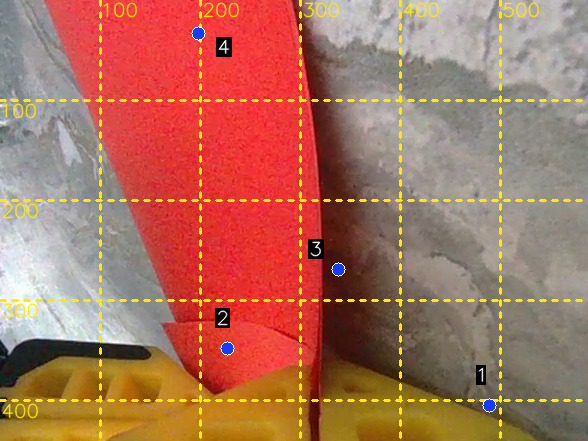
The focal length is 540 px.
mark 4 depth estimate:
9.7 cm
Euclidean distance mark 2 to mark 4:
7.5 cm
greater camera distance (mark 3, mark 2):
mark 2
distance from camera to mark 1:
7.5 cm
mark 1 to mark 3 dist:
3.1 cm
